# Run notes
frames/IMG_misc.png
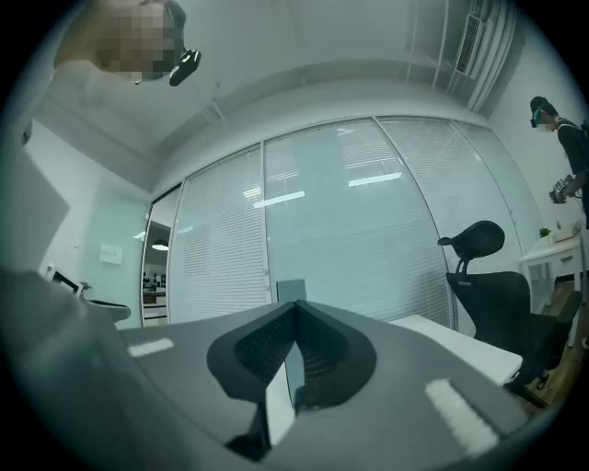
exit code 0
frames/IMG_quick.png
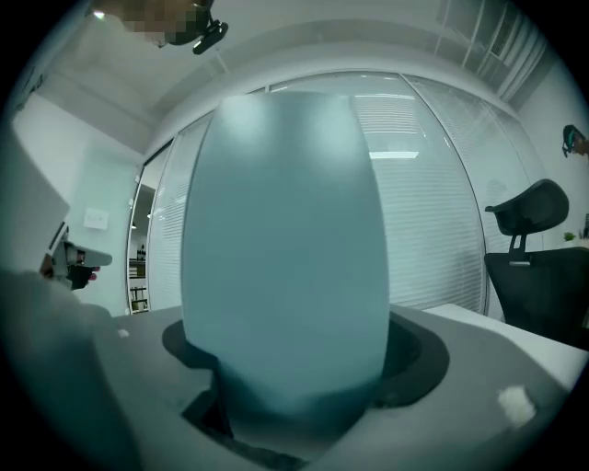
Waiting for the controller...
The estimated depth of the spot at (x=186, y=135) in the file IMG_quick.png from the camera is 102.2 cm.
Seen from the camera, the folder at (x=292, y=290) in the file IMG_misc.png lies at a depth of 26.7 cm.
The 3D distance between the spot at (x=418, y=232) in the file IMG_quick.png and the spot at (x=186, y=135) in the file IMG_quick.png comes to 196.8 cm.
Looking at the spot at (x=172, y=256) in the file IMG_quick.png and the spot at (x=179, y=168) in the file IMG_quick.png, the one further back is the spot at (x=179, y=168) in the file IMG_quick.png.
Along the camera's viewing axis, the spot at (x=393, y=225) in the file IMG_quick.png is 47.5 cm out.
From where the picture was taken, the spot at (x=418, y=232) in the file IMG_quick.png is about 44.5 cm away.
